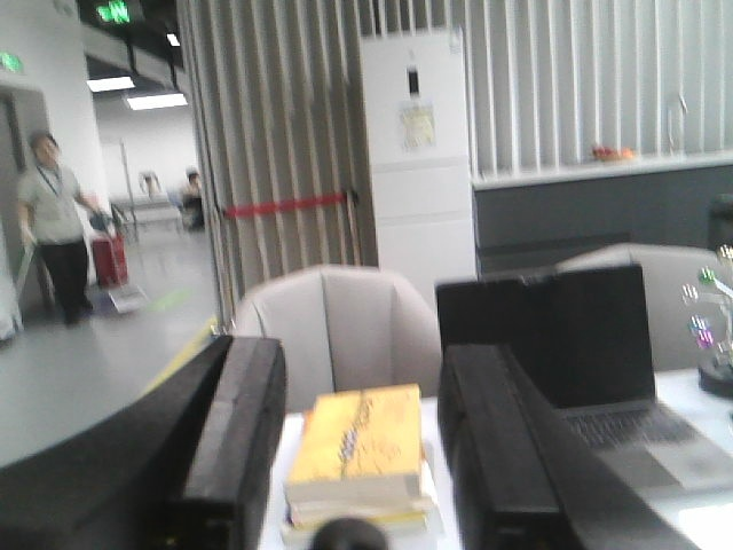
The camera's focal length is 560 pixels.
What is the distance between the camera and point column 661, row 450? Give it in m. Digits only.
0.688
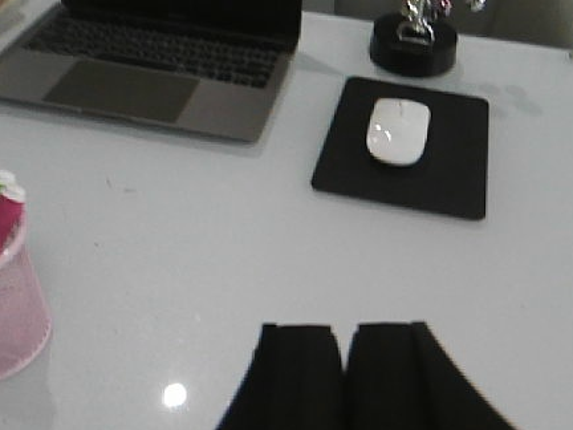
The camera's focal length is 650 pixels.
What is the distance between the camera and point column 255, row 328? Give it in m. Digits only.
0.489
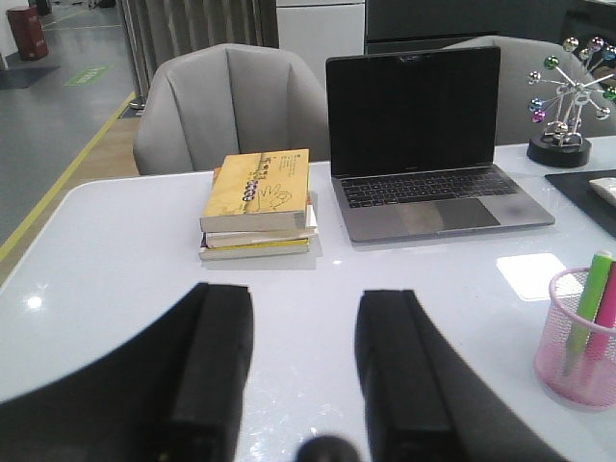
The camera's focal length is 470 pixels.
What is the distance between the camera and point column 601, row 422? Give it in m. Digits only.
0.420
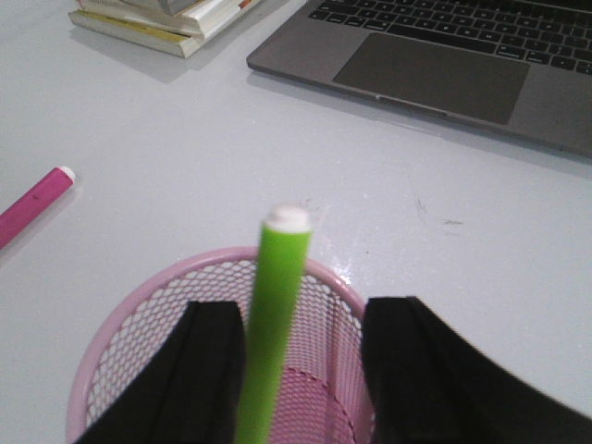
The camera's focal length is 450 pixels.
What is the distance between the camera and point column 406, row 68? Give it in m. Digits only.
0.378
